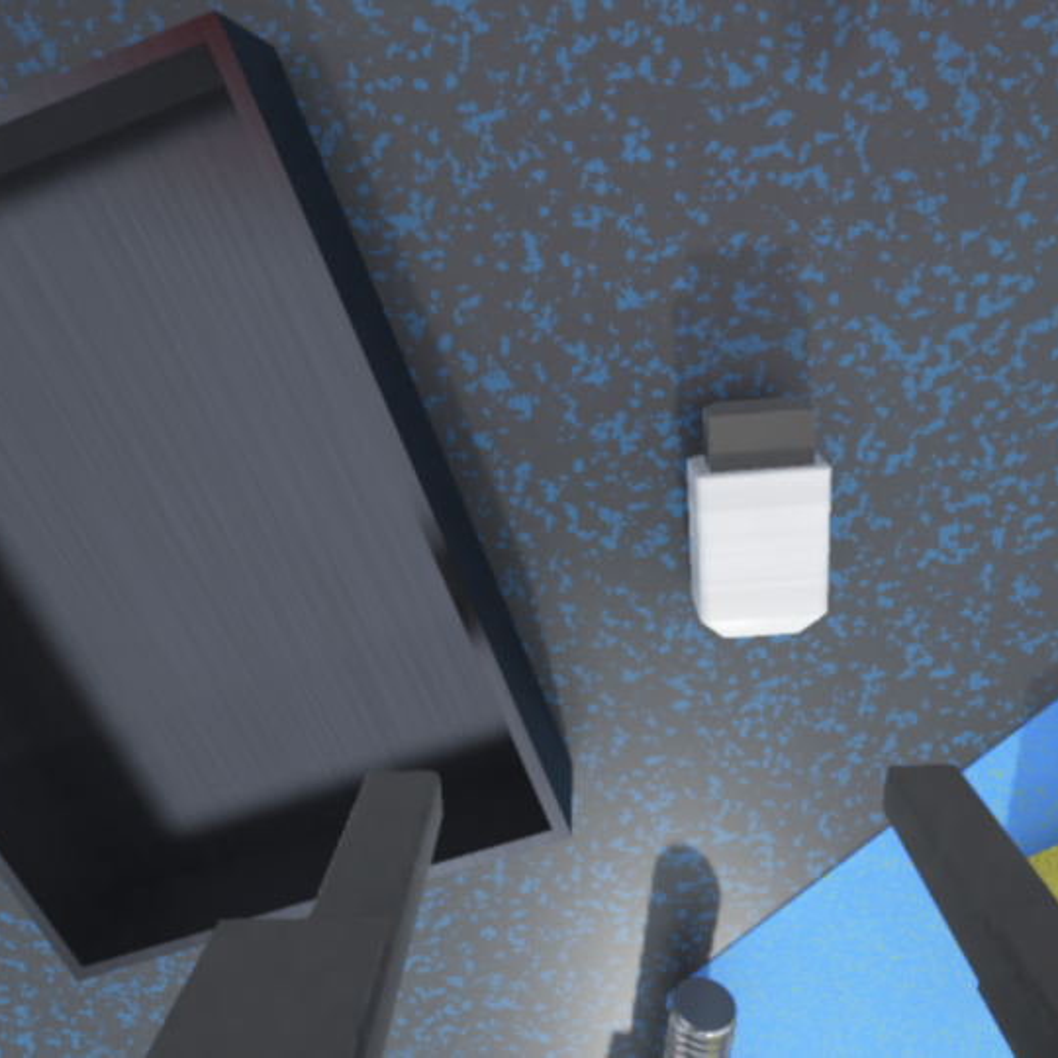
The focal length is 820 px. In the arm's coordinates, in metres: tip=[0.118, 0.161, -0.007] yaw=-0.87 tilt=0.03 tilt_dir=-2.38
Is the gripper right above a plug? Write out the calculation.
Plug: pixel (759, 518)
Spot straight below the gripper: (638, 635)
Error right in the picture ≈ 0.026 m
Error up in the picture ≈ 0.038 m
Picture right, in the arm's axes = (cos(yaw), sin(yaw)) = (cos(-0.87), sin(-0.87)) = (0.645, -0.764)
Picture up, in the arm's axes = (-sin(yaw), cos(yaw)) = (0.764, 0.645)
Move = error right * picture right + error up * picture up = 0.026 * (0.645, -0.764) + 0.038 * (0.764, 0.645) = (0.046, 0.005) m
Target = tip + move = (0.118, 0.161) + (0.046, 0.005) = (0.164, 0.166) m
Distance to move = sqrt(0.046^2 + 0.005^2) = 0.046 m
Lined up (within 0.02 m)? 0.046 >= 0.02, so no
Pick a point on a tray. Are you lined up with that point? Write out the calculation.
Tray: pixel (175, 512)
Spot straight below the gripper: (638, 635)
Error right in the picture ≈ -0.113 m
Error up in the picture ≈ 0.037 m
Picture right, in the arm's axes = (cos(yaw), sin(yaw)) = (cos(-0.87), sin(-0.87)) = (0.645, -0.764)
Picture up, in the arm's axes = (-sin(yaw), cos(yaw)) = (0.764, 0.645)
Move = error right * picture right + error up * picture up = -0.113 * (0.645, -0.764) + 0.037 * (0.764, 0.645) = (-0.045, 0.110) m
Target = tip + move = (0.118, 0.161) + (-0.045, 0.110) = (0.073, 0.271) m
Distance to move = sqrt((-0.045)^2 + 0.110^2) = 0.119 m
Lined up (within 0.02 m)? 0.119 >= 0.02, so no
